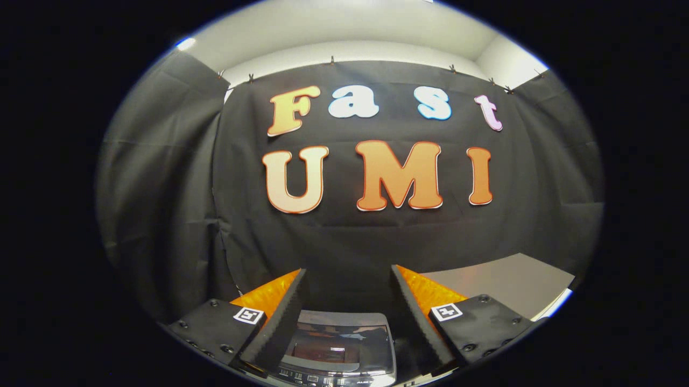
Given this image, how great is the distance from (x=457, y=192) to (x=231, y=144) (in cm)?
116.2

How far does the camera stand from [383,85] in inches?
30.06

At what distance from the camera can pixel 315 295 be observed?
2.327ft

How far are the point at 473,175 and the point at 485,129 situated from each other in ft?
1.247

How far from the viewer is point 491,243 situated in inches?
26.07

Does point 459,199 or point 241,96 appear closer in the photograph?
point 459,199

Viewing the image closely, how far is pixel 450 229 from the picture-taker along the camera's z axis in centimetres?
67.5

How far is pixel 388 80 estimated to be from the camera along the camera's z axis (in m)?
0.766

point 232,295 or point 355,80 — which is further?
point 355,80

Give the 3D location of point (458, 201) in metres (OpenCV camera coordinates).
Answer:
(0.490, 0.003, 0.682)

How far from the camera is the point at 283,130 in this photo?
767mm

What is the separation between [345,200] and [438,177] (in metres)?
0.415

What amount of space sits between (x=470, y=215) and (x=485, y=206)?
113 millimetres

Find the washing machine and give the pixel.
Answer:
(338,349)

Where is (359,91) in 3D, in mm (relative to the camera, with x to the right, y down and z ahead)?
(56, -668, 765)

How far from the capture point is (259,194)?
2.477ft

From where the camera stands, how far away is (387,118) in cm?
74.0
